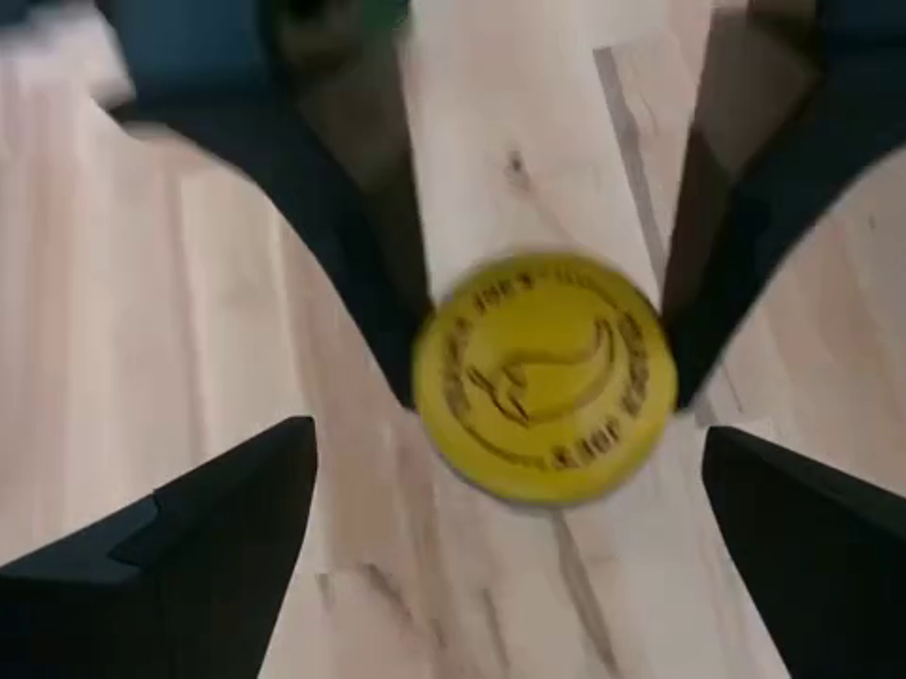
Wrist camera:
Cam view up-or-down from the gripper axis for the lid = Up
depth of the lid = 0.11 m
